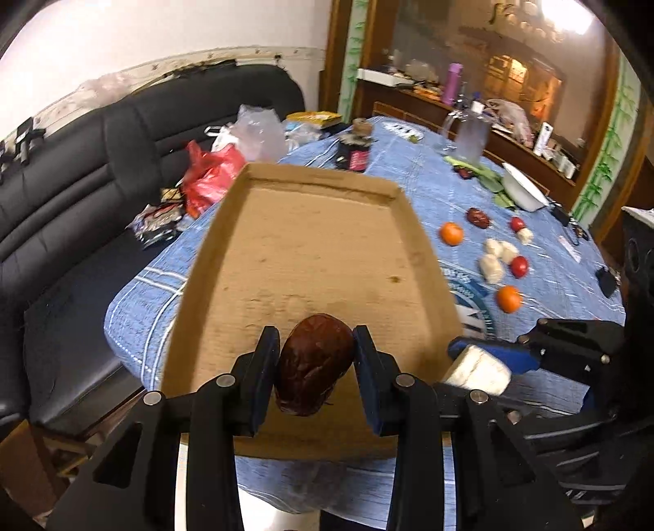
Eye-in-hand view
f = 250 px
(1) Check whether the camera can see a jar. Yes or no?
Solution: Yes
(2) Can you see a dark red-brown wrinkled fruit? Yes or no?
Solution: Yes
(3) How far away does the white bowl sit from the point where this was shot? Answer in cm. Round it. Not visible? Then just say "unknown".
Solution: Roughly 38 cm
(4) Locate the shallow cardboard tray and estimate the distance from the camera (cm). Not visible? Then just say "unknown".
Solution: <311, 253>, 25 cm
